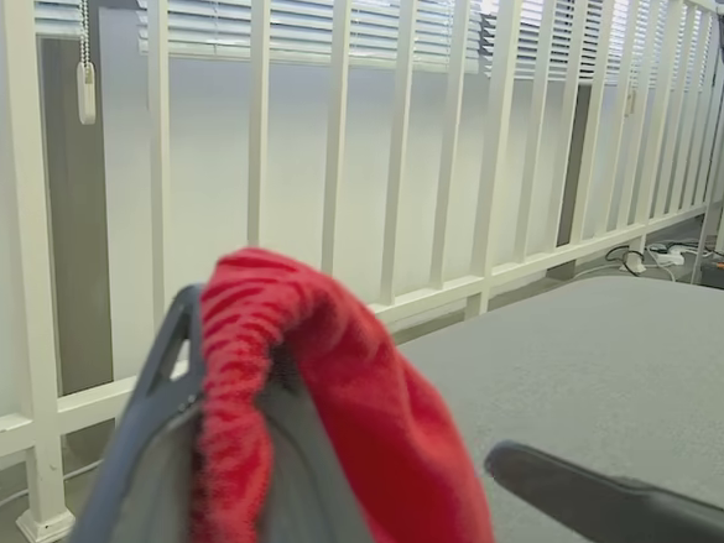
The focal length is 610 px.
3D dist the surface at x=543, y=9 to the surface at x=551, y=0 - 31 mm.
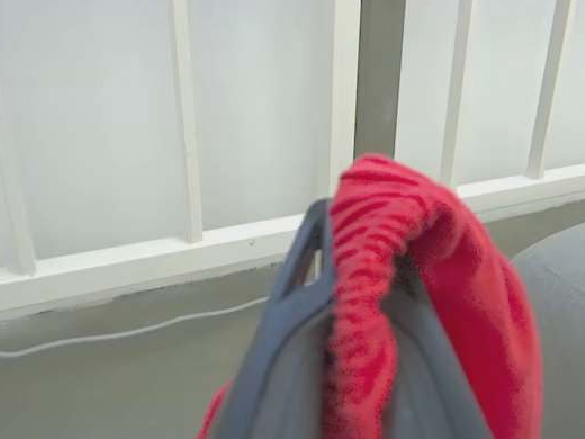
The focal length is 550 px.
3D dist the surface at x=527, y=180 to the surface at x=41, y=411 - 802 mm.
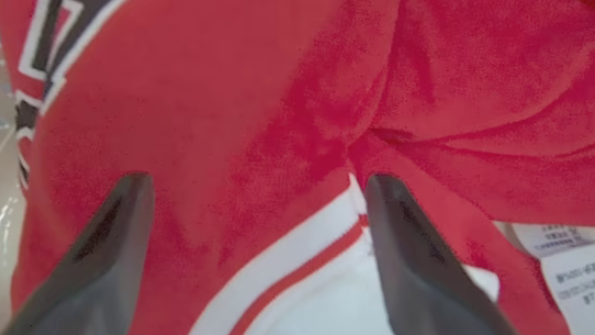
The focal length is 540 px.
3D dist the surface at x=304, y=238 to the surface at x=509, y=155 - 63 mm.
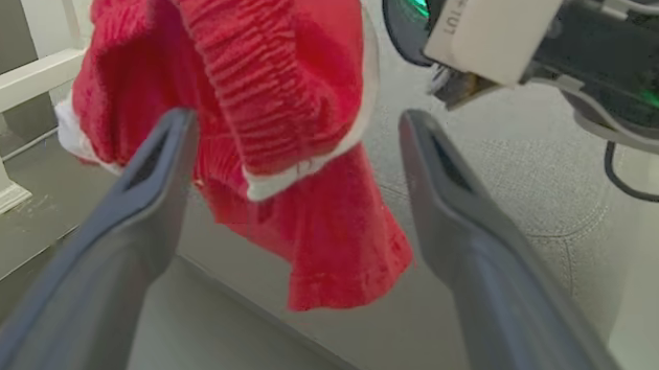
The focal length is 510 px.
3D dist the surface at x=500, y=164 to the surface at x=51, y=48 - 870 mm.
